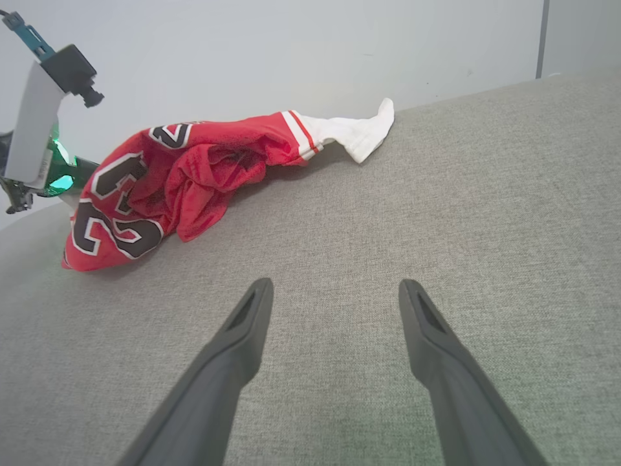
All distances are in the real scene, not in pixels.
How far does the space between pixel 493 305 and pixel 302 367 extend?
102 mm

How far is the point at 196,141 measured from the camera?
9.72 inches

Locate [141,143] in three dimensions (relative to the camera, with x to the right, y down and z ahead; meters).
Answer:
(-0.127, -0.068, 0.248)

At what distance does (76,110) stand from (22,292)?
42.2cm

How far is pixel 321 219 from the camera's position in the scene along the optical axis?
241 millimetres

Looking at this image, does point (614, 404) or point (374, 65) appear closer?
point (614, 404)

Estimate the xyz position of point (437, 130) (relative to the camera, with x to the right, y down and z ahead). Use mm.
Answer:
(118, -95, 289)

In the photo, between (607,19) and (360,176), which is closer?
(360,176)

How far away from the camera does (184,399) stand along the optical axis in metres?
0.067

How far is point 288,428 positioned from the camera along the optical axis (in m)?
0.151

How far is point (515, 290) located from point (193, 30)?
563 mm

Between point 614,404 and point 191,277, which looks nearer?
point 614,404

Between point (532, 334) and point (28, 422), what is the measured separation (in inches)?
11.89

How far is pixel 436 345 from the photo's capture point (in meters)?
0.078

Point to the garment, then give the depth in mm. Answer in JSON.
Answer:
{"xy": [176, 175], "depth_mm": 253}

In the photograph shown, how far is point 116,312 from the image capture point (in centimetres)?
24.7

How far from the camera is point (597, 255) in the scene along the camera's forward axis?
154mm

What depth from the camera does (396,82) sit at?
1.696 feet

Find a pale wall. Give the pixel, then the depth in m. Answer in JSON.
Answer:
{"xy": [306, 46], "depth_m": 0.498}
